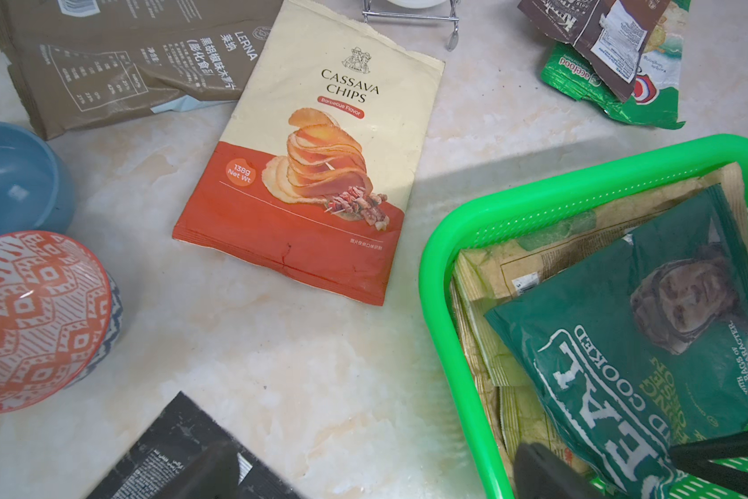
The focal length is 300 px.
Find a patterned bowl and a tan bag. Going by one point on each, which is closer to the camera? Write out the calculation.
Patterned bowl: at (13, 318), depth: about 19.9 cm
Tan bag: at (577, 232), depth: about 25.0 cm
Depths: 19.9 < 25.0
Closer: patterned bowl
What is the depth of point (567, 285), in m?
0.23
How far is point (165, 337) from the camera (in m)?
0.25
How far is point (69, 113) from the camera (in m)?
0.26
